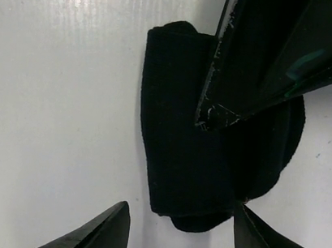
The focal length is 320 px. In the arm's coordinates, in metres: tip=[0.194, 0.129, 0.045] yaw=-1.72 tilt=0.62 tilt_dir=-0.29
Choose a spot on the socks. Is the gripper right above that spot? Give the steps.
Socks: pixel (181, 133)
Spot straight below the gripper: (178, 195)
Error right in the image ~ 0.002 m
Error up in the image ~ 0.033 m
Image right, in the arm's axes = (cos(yaw), sin(yaw)) = (cos(-1.72), sin(-1.72)) = (-0.149, -0.989)
Image up, in the arm's axes = (-sin(yaw), cos(yaw)) = (0.989, -0.149)
Move = error right * image right + error up * image up = 0.002 * (-0.149, -0.989) + 0.033 * (0.989, -0.149) = (0.032, -0.007) m
Goal = tip + move = (0.194, 0.129) + (0.032, -0.007) = (0.226, 0.122) m
Length of the move = sqrt(0.032**2 + (-0.007)**2) = 0.033 m
Lined up (within 0.02 m)? 0.033 >= 0.02, so no
